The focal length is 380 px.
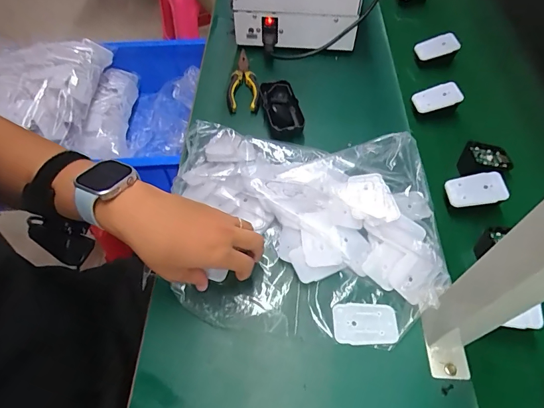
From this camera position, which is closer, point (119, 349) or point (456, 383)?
point (456, 383)

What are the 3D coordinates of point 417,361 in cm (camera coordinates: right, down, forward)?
(15.2, 16.5, 39.3)

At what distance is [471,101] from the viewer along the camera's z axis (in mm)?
1464

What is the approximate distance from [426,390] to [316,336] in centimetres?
11.9

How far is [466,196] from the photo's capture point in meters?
0.491

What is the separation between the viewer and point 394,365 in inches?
15.42

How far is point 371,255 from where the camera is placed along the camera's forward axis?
1.493 feet

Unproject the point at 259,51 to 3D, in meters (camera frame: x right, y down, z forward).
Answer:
(-0.024, -0.278, 0.688)

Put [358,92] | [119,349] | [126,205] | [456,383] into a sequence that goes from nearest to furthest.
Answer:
[126,205] → [456,383] → [119,349] → [358,92]

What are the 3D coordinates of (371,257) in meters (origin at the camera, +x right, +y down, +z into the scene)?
(0.120, 0.065, 0.455)

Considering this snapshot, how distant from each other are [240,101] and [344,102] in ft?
0.667

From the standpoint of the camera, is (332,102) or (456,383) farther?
(332,102)

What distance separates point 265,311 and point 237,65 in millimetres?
437

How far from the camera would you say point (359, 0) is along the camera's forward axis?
60.4cm

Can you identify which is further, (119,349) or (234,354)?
(119,349)

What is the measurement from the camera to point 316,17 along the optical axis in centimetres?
63.1

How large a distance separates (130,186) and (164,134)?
0.556 meters

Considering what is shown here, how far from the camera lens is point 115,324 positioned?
487 mm

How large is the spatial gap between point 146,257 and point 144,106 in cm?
71.9

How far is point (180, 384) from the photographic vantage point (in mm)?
385

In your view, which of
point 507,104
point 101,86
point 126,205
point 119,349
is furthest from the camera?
point 507,104

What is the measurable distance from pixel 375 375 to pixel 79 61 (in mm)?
813

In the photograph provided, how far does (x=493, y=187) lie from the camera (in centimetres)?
48.7
